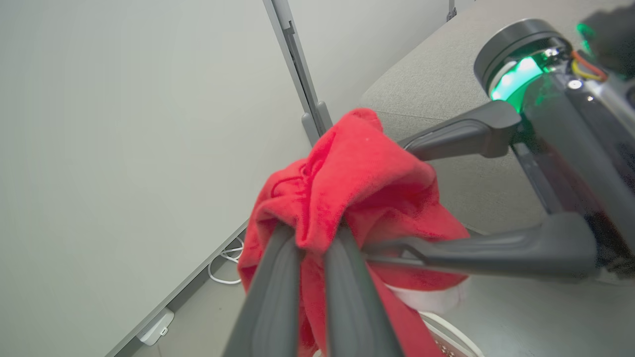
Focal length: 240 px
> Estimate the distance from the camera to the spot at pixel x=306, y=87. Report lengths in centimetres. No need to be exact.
About 79 cm.
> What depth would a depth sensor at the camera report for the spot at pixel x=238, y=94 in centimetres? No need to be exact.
About 63 cm.
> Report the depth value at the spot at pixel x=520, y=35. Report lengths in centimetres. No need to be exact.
About 11 cm.
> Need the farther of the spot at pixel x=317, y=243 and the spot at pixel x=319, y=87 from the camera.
The spot at pixel x=319, y=87.
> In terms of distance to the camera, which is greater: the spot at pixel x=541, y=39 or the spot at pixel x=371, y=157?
The spot at pixel x=541, y=39.
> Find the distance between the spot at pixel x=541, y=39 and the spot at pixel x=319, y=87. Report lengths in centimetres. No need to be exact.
About 76 cm.
